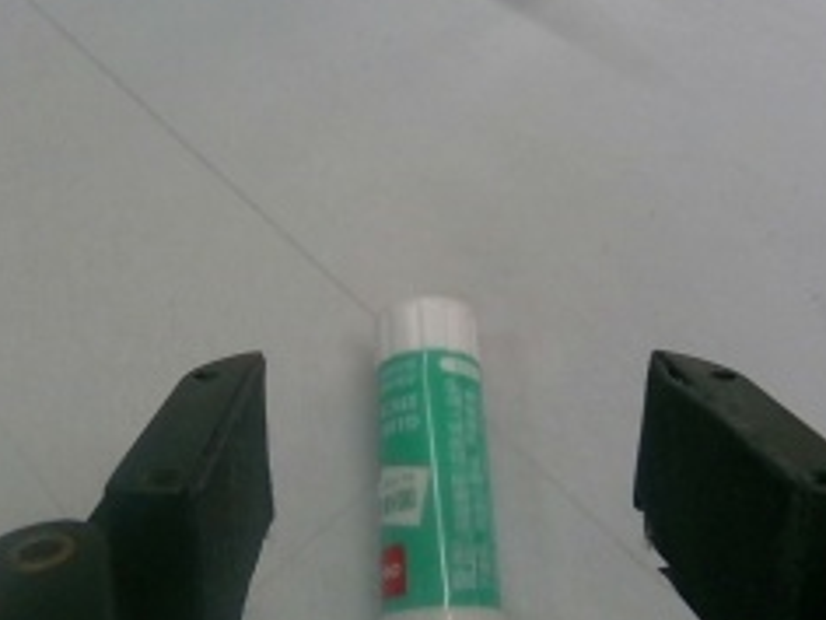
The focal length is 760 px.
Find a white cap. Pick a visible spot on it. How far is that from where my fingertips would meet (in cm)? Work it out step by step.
Where the fingertips would meet: at (447, 411), depth: about 11.2 cm
White cap: at (428, 324), depth: about 17.5 cm
Ahead = object depth - fingertip depth = 17.5 - 11.2 = 6.3 cm
Right of the fingertips: about 0.1 cm
Down from the fingertips: about -1.6 cm
Total distance = sqrt(ahead^2 + right^2 + down^2) = sqrt(6.3^2 + 0.1^2 + (-1.6)^2) = 6.5 cm
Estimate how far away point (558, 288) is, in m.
0.206
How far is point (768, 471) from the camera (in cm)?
7.4
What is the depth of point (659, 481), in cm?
9.5
